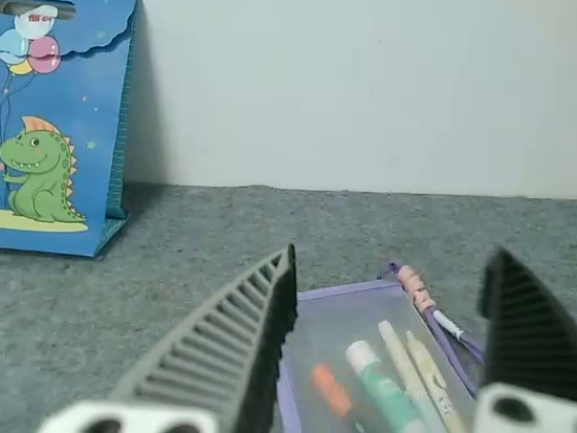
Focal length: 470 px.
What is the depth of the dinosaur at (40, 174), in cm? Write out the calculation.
Real size ≈ 10.2 cm
Endpoints: (31, 115), (48, 222)
Apparent size = √((48 - 31)² + (222 - 115)²) = 108 px
Depth = focal length · real size / apparent size = 470 · 10.2 / 108 = 44.4 cm
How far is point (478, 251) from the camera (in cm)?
48.1
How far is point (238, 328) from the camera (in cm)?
9.6
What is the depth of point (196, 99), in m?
0.52
